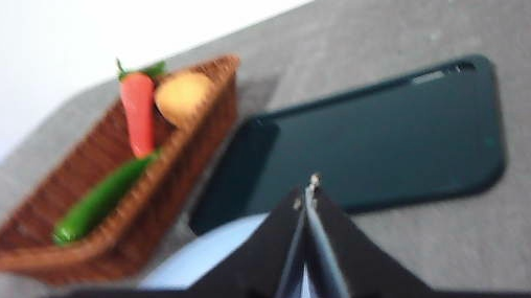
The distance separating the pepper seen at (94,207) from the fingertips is 38.9 centimeters.
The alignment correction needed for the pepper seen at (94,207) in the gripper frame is 20.1 centimeters left and 17.9 centimeters down.
